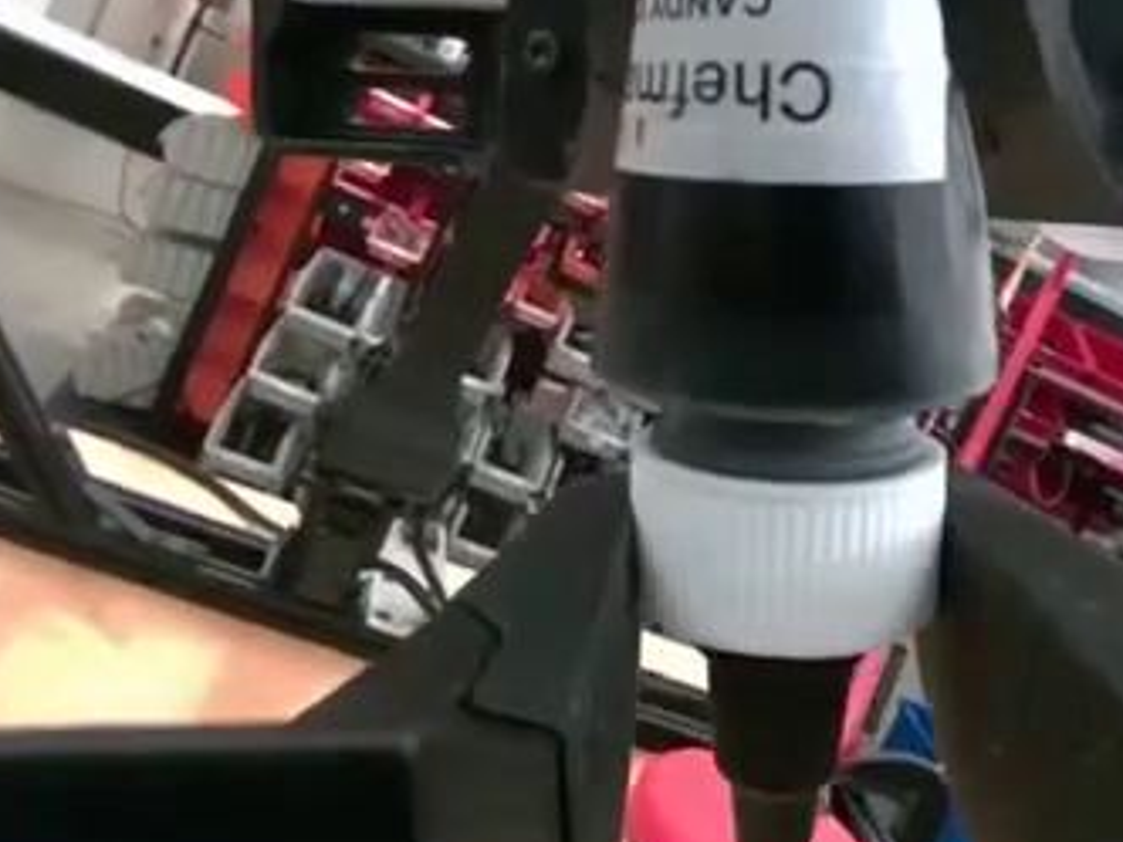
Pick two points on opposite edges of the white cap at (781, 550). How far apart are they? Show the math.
True span ≈ 2.4 cm
Endpoints: (644, 552), (935, 548)
Span in pixels = sqrt((935 - 644)^2 + (552 - 548)^2) = 291 px
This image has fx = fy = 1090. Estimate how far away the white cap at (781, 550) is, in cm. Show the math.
Distance from the camera = focal length * true span / span in pixels = 1090 * 2.4 / 291 = 9.0 cm
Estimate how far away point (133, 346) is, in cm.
249.4
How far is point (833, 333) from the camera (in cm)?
8.0
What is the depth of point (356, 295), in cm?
230.9
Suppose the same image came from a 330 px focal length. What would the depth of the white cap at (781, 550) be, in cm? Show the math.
Distance from the camera = focal length * true span / span in pixels = 330 * 2.4 / 291 = 2.7 cm
